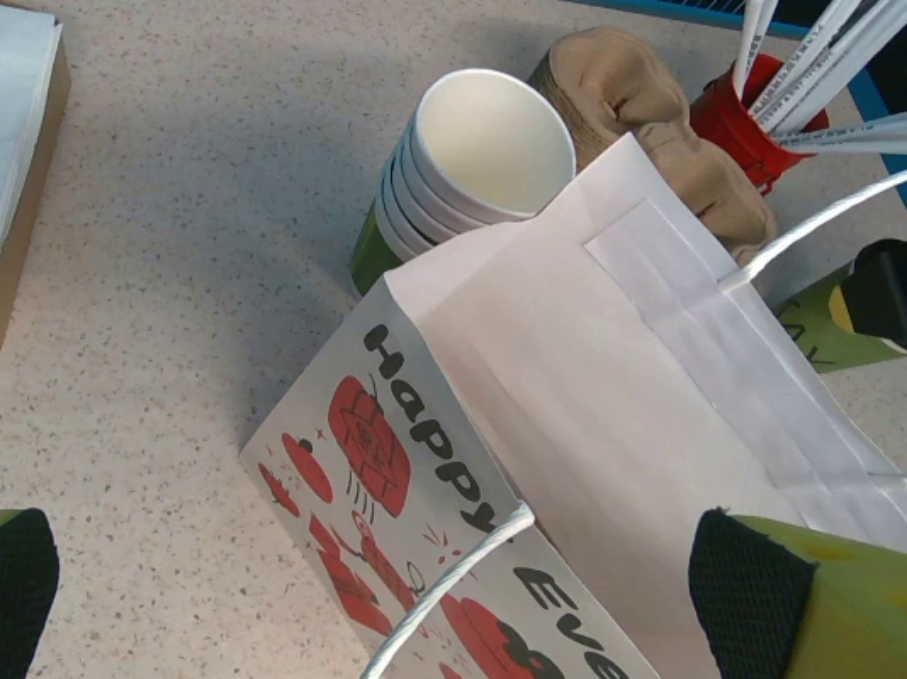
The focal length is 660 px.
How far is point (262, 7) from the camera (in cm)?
54.8
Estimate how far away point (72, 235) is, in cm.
42.5
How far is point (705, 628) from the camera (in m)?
0.091
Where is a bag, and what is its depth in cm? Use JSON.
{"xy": [569, 357], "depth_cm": 29.8}
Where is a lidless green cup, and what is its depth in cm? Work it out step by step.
Location: (829, 347)
Opposite edges: (812, 286), (857, 365)
Size in the image = √((857 - 812)² + (365 - 286)²) = 91 px
True size ≈ 6.8 cm
Distance from the camera = focal length × true size / size in the image = 660 × 6.8 / 91 = 49.3 cm
